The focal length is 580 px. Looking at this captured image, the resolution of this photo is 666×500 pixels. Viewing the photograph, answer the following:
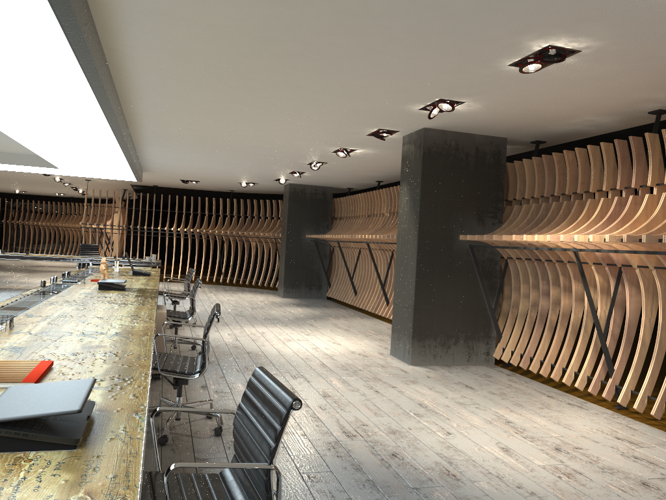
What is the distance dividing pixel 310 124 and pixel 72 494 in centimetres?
600

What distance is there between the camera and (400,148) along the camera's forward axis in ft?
27.1

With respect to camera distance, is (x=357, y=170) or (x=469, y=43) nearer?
(x=469, y=43)

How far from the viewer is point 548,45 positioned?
3901 mm

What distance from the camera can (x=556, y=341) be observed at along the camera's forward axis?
618cm

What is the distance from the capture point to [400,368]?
6.52 m

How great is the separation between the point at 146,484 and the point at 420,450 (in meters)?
2.32

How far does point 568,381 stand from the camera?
228 inches

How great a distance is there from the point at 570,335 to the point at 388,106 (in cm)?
303

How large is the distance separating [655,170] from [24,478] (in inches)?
212

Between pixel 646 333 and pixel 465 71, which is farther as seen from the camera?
pixel 646 333

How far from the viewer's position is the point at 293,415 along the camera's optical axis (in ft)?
14.8

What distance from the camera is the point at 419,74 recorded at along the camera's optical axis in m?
4.72

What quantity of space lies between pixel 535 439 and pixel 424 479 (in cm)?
129

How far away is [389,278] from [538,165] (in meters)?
4.69

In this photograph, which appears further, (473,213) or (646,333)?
(473,213)

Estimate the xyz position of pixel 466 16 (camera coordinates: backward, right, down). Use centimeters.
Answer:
(-351, 81, -136)

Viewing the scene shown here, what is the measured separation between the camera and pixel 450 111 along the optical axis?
18.5ft

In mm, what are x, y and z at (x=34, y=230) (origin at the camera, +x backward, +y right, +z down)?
(-27131, -14029, -467)

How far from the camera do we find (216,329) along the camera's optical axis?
8.49 metres

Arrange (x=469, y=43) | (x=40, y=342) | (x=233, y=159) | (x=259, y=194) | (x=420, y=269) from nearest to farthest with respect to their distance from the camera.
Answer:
(x=40, y=342)
(x=469, y=43)
(x=420, y=269)
(x=233, y=159)
(x=259, y=194)

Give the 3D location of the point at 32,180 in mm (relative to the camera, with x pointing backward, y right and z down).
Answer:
(-17486, -9101, -1819)

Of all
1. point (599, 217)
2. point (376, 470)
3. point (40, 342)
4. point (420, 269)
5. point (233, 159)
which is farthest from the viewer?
point (233, 159)
